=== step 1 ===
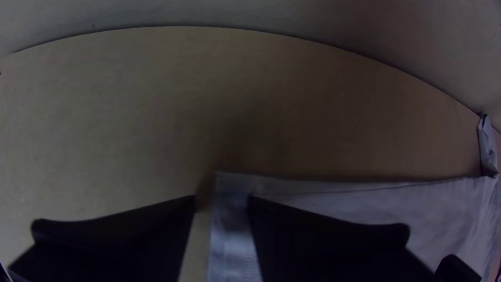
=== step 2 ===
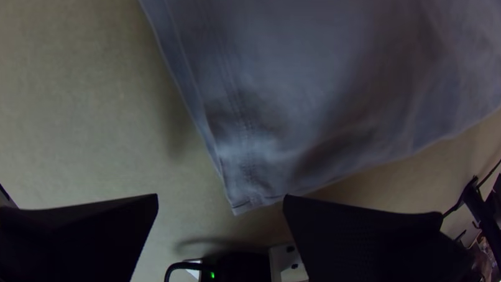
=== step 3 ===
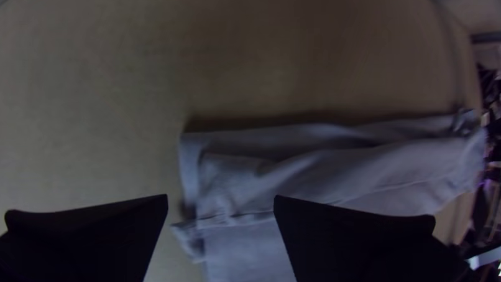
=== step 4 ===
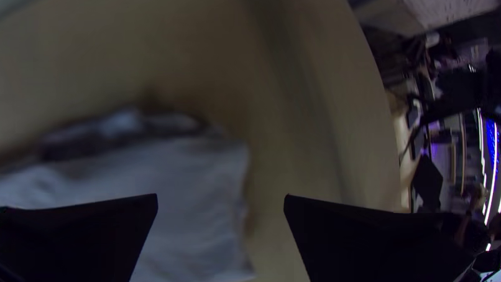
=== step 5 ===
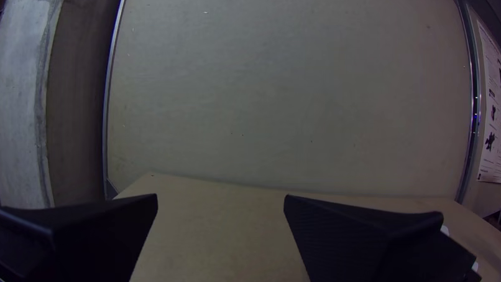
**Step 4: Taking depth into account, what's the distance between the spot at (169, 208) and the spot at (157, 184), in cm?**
approximately 2.9 centimetres

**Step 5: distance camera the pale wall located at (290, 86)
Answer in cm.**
approximately 55.8 centimetres

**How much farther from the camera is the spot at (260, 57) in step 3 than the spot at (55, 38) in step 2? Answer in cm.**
10.5 centimetres

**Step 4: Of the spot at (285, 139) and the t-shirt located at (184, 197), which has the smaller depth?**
the t-shirt located at (184, 197)

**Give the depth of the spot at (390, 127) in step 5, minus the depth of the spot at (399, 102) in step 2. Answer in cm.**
47.1 centimetres

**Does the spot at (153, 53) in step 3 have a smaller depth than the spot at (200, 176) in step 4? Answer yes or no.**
yes

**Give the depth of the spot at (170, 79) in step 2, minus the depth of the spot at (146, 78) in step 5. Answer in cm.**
-43.2 centimetres

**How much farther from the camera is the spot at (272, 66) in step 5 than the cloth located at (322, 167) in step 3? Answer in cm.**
38.7 centimetres

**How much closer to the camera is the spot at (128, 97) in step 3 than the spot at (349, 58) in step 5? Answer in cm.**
39.8 centimetres

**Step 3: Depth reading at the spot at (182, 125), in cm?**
approximately 16.8 centimetres

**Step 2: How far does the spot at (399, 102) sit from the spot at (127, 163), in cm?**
approximately 18.0 centimetres

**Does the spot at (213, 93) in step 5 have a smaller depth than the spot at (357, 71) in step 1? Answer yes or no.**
no

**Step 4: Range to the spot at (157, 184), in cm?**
approximately 20.6 centimetres

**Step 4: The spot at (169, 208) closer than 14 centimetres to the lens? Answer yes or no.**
no

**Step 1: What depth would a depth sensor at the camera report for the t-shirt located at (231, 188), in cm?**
approximately 13.0 centimetres

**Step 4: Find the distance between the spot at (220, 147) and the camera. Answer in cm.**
approximately 23.6 centimetres

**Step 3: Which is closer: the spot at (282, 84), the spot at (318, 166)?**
the spot at (318, 166)

